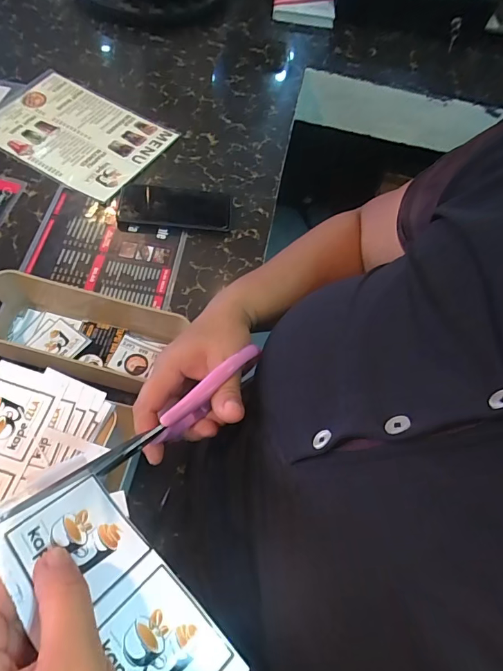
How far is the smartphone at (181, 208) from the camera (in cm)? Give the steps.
Edges: (117, 205), (230, 211)
Physical size across the line of sight ≈ 17.4 cm
Apparent size = √((230 - 117)² + (211 - 205)²) = 113 px
Focal length ≈ 410 px
Distance = focal length · physical size / apparent size = 410 · 17.4 / 113 = 63.1 cm
